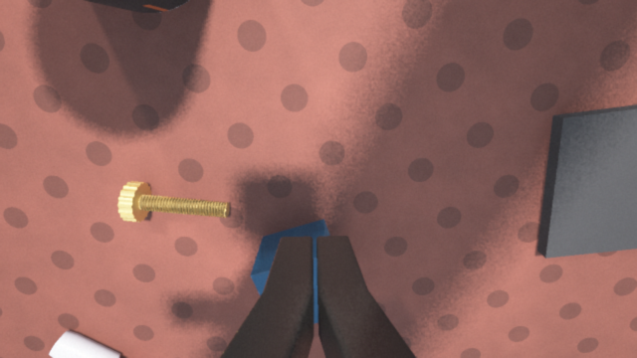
To be level with the tile located at (x=590, y=183), the gripper must still advance 7 cm.
The in-plane displacement between the gripper axis and point (x=2, y=284) amounts to 18 cm to the left and 8 cm down.
The gap between the jaw tips and the bolt is about 11 cm.
The distance separating point (x=312, y=99) from the fingertips is 9 cm.
